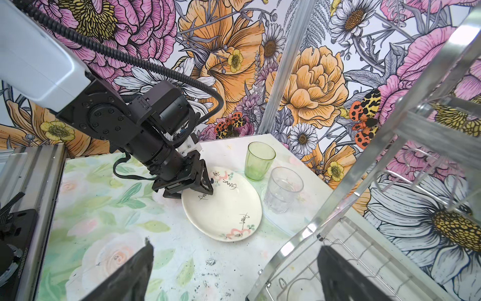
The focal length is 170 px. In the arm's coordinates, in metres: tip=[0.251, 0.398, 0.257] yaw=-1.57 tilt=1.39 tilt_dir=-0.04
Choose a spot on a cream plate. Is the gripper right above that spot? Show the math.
Cream plate: at (226, 205)
Spot straight below the gripper: below the image
Gap right in the image ≈ 0.031 m
Gap up in the image ≈ 0.227 m
Image right, in the arm's axes = (cos(yaw), sin(yaw)) = (cos(-1.57), sin(-1.57)) = (0.001, -1.000)
Image up, in the arm's axes = (-sin(yaw), cos(yaw)) = (1.000, 0.001)
Move = gap right × image right + gap up × image up = 0.031 × (0.001, -1.000) + 0.227 × (1.000, 0.001) = (0.227, -0.031) m
Target = tip + move = (0.251, 0.398) + (0.227, -0.031) = (0.478, 0.367) m
Length of the move = √(0.227² + (-0.031)²) = 0.229 m
Lined up (within 0.02 m)? 0.229 ≥ 0.02, so no
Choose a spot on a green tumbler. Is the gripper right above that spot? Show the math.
Green tumbler: at (258, 160)
Spot straight below the gripper: below the image
Gap right in the image ≈ 0.102 m
Gap up in the image ≈ 0.317 m
Image right, in the arm's axes = (cos(yaw), sin(yaw)) = (cos(-1.57), sin(-1.57)) = (0.001, -1.000)
Image up, in the arm's axes = (-sin(yaw), cos(yaw)) = (1.000, 0.001)
Move = gap right × image right + gap up × image up = 0.102 × (0.001, -1.000) + 0.317 × (1.000, 0.001) = (0.317, -0.102) m
Target = tip + move = (0.251, 0.398) + (0.317, -0.102) = (0.568, 0.296) m
Length of the move = √(0.317² + (-0.102)²) = 0.333 m
Lined up (within 0.02 m)? 0.333 ≥ 0.02, so no
